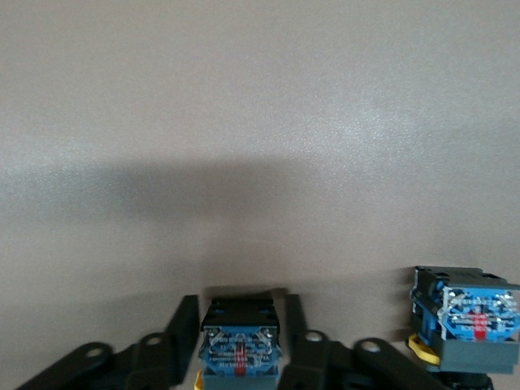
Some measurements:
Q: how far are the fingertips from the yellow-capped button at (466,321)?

0.103 m away.

